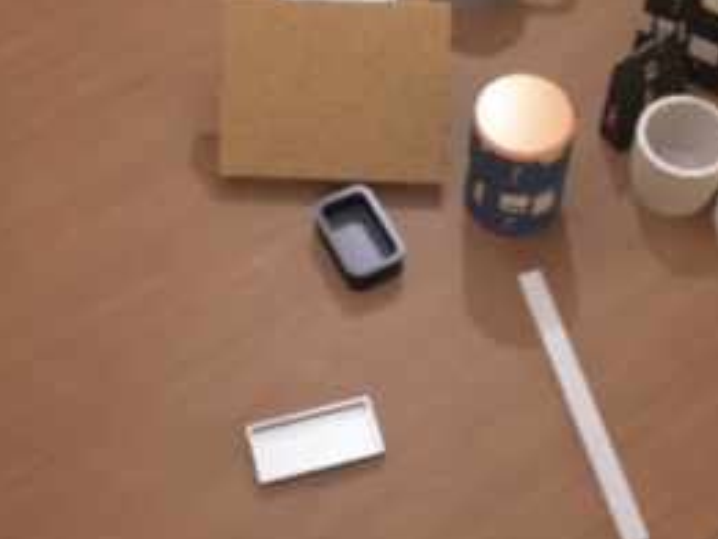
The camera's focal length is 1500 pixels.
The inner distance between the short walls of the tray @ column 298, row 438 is 81 mm.
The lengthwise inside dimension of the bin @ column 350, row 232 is 62 mm.
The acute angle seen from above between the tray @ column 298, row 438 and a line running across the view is 15 degrees.
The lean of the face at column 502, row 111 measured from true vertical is 90 degrees.
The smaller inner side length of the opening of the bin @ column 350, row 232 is 37 mm.
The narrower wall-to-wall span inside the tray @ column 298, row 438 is 38 mm.
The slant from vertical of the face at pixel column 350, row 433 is 90 degrees.
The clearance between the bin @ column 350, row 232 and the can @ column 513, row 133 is 63 mm.
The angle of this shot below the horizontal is 60 degrees.
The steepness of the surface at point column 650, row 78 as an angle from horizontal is 73 degrees.
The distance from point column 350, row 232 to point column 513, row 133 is 155 mm.
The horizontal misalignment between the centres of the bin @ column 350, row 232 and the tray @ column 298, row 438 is 160 mm.
